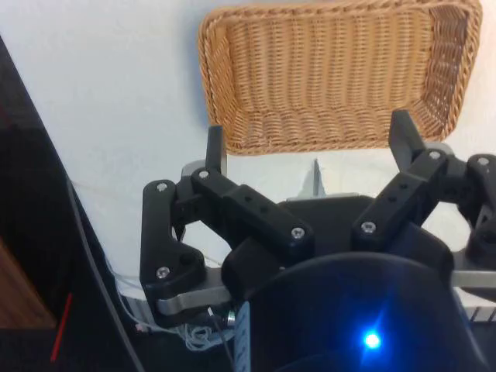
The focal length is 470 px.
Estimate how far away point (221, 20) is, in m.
0.481
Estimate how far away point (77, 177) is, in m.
0.725
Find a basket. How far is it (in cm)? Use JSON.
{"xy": [307, 77], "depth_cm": 58.7}
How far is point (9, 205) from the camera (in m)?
1.320
